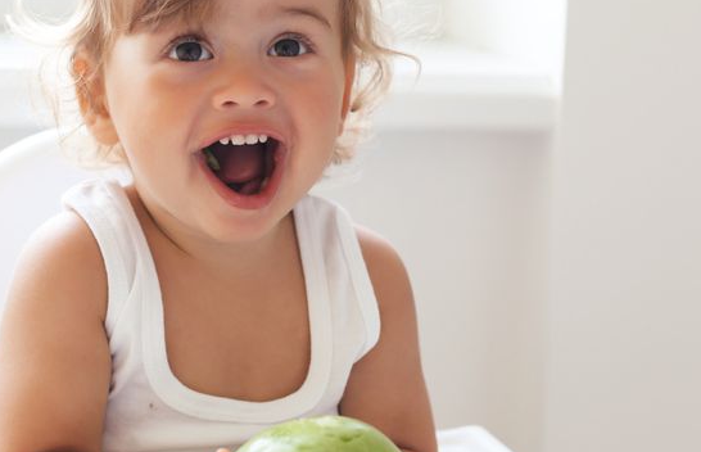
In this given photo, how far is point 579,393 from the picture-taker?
1.24m

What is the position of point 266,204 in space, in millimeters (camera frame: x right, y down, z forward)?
(-49, -12, 881)

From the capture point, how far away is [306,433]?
0.70 m

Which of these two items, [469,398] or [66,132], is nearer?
[66,132]

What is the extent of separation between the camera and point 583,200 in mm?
1205

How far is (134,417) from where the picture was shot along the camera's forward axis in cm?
93

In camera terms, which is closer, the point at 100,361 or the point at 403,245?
the point at 100,361

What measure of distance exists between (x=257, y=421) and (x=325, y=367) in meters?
0.06

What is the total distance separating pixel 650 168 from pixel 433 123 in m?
0.18

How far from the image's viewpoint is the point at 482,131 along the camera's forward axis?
123cm

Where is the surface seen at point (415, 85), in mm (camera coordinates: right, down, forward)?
(50, -109, 1178)

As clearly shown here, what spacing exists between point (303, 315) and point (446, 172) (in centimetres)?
32

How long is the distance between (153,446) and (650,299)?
488 mm

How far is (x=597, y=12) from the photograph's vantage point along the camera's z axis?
1.18 meters

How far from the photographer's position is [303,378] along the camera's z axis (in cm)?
96

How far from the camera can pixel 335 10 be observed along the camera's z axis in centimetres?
92

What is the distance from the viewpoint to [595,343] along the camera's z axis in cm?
123

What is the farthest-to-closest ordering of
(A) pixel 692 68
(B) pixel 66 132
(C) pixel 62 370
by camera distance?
(A) pixel 692 68
(B) pixel 66 132
(C) pixel 62 370

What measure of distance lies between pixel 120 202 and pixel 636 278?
48 cm

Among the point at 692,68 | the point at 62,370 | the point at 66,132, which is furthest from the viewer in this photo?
the point at 692,68

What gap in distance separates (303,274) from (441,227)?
0.97 feet

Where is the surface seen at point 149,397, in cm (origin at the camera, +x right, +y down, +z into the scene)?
(-12, 11, 92)

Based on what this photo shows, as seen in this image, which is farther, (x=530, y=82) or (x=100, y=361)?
(x=530, y=82)
